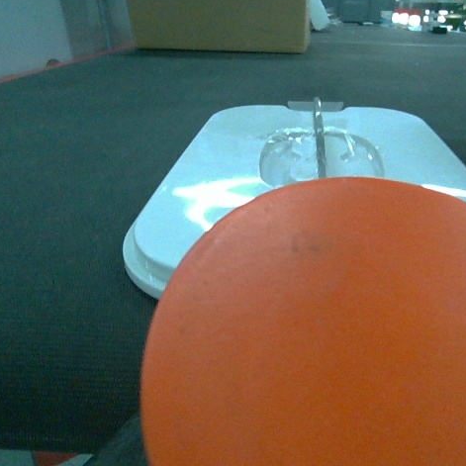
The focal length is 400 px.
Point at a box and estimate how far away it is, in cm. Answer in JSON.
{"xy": [283, 28], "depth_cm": 102.8}
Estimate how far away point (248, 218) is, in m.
0.081
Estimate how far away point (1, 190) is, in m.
0.313
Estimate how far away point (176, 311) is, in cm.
6.7
